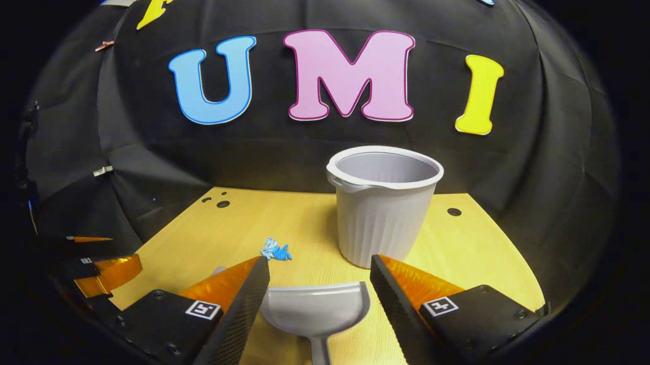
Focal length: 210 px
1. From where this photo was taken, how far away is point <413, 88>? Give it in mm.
398
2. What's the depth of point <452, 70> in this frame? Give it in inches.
13.8
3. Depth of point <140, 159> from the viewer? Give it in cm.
54.7
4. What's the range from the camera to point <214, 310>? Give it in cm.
6.3
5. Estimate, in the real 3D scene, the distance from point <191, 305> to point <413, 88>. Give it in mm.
533
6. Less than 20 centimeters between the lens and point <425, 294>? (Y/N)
Y
